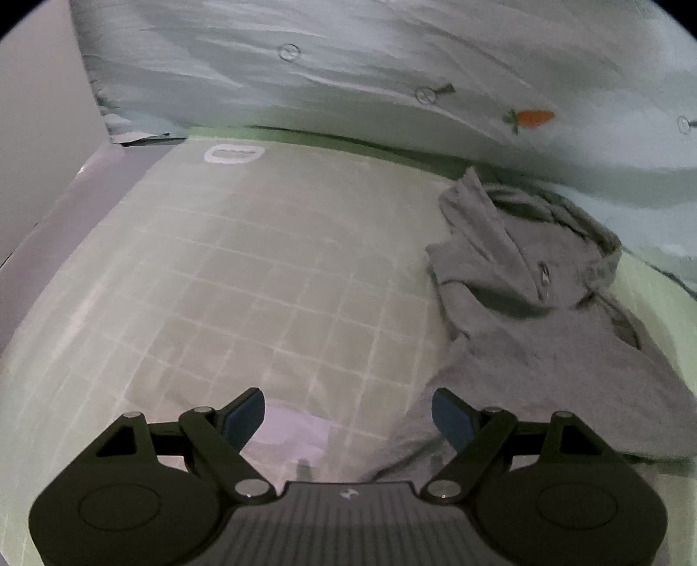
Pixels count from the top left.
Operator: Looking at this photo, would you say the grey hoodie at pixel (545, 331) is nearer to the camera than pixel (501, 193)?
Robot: yes
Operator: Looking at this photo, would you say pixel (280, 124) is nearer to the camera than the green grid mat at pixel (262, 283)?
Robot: no
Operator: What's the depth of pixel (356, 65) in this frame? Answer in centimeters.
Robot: 31.5 cm or so.
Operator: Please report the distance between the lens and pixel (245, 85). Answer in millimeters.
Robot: Roughly 361 mm.
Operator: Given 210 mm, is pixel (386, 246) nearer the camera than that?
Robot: no
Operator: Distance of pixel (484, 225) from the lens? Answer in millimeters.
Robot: It's about 339 mm away.
